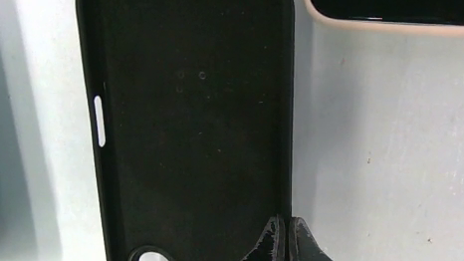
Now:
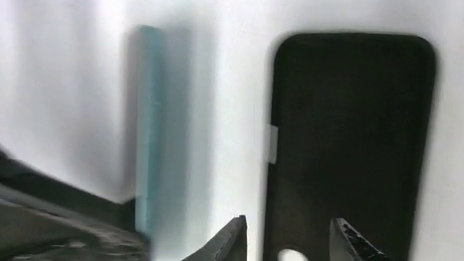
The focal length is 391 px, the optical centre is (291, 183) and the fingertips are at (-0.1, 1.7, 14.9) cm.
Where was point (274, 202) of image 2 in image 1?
[118, 196]
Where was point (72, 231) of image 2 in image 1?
out of view
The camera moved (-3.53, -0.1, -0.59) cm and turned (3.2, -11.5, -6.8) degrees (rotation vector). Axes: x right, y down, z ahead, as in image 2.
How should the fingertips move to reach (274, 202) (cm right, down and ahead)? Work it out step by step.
Same point in image 1: (118, 196)
Lens distortion: small
Without the rotation = (118, 196) rotated by (-3.2, 11.5, 6.8) degrees = (203, 202)
Shift in x = 203 - 274 = -71 px
Pixels from centre = 203 - 291 = -88 px
Depth = (focal length * move right - pixels from centre * move ahead) / shift = (391 * (-3.53) - (-88) * (-0.59)) / (-71) = (-1380.23 - 51.92) / (-71) = -1432.15 / (-71) = 20.2 cm
Right of the camera = (x - centre x) * depth / focal length = (274 - 291) * 20.2 / 391 = -0.9 cm
Down from the camera = (y - centre y) * depth / focal length = (202 - 183) * 20.2 / 391 = 1.0 cm
From the fingertips = (right, down, depth) - fingertips = (-0.9, 1.0, 20.2) - (-0.1, 1.7, 14.9) = (-0.8, -0.7, 5.3) cm
Between the fingers? no
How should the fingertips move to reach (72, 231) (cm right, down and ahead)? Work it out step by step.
Same point in image 1: out of view, so can't triangulate
Depth ≈ 16.8 cm
Right of the camera = (x - centre x) * depth / focal length = (72 - 291) * 16.8 / 391 = -9.4 cm
Down from the camera = (y - centre y) * depth / focal length = (231 - 183) * 16.8 / 391 = 2.1 cm
From the fingertips = (right, down, depth) - fingertips = (-9.4, 2.1, 16.8) - (-0.1, 1.7, 14.9) = (-9.3, 0.4, 1.9) cm
Between the fingers? no
